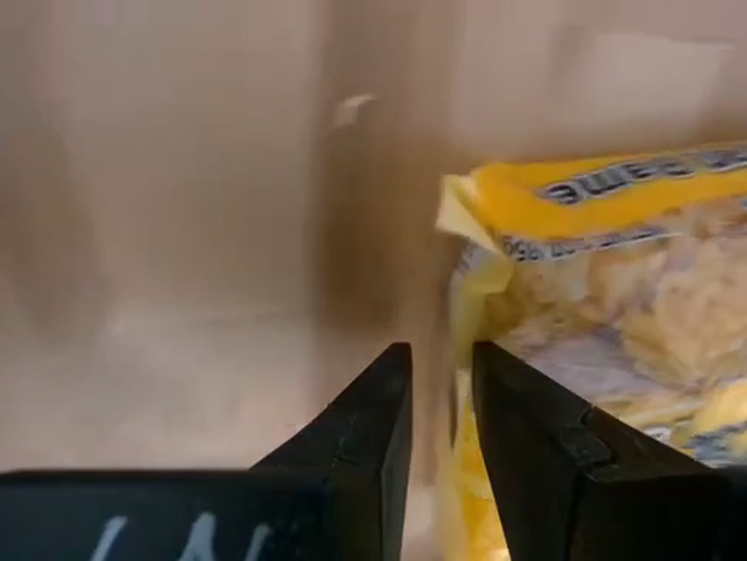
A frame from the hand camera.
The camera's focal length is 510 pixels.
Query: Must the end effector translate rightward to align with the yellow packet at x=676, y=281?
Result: Yes.
